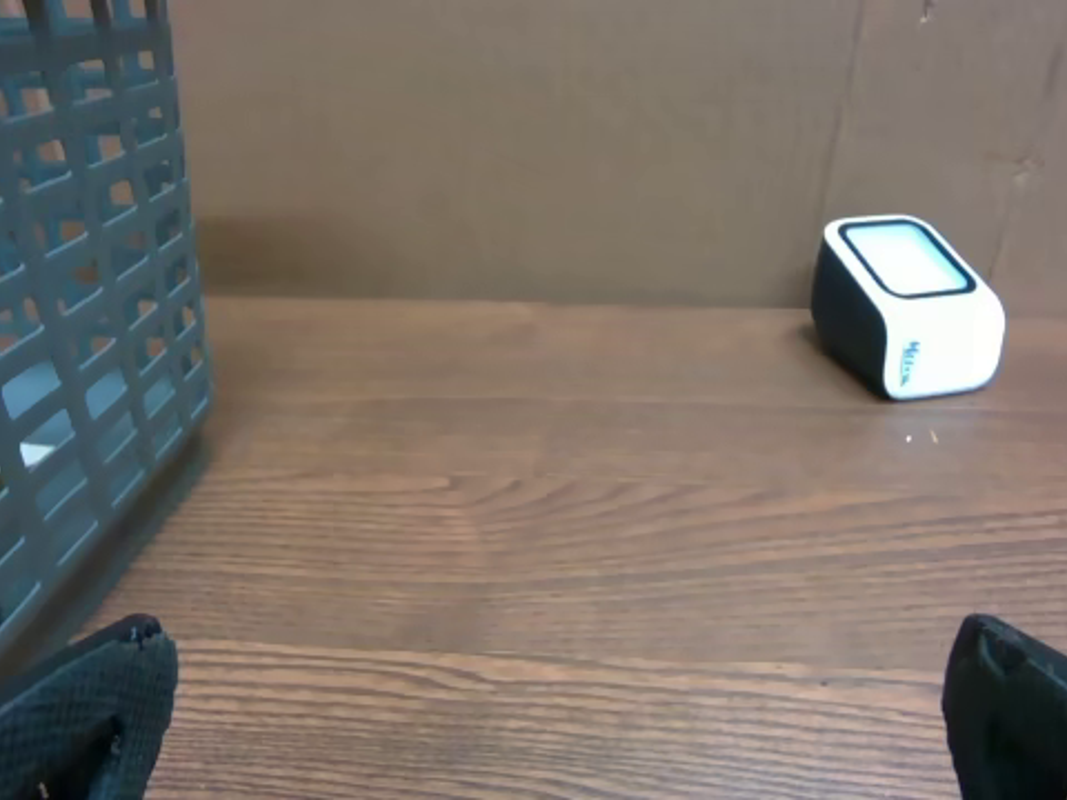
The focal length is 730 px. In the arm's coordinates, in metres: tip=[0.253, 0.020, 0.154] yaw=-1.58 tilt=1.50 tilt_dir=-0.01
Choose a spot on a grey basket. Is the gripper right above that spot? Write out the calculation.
Grey basket: pixel (16, 234)
Where the gripper would land: below the picture
Gap right in the picture ~ -0.176 m
Gap up in the picture ~ 0.165 m
Picture right, in the arm's axes = (cos(yaw), sin(yaw)) = (cos(-1.58), sin(-1.58)) = (-0.009, -1.000)
Picture up, in the arm's axes = (-sin(yaw), cos(yaw)) = (1.000, -0.009)
Move = gap right * picture right + gap up * picture up = -0.176 * (-0.009, -1.000) + 0.165 * (1.000, -0.009) = (0.167, 0.175) m
Target = tip + move = (0.253, 0.020) + (0.167, 0.175) = (0.420, 0.195) m
Length of the move = sqrt(0.167**2 + 0.175**2) = 0.242 m
Lined up (within 0.02 m)? 0.242 >= 0.02, so no
